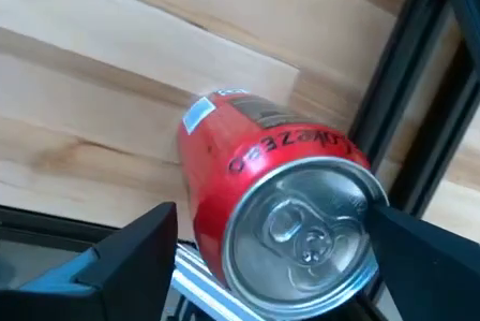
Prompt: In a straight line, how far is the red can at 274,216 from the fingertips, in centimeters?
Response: 1.1 cm.

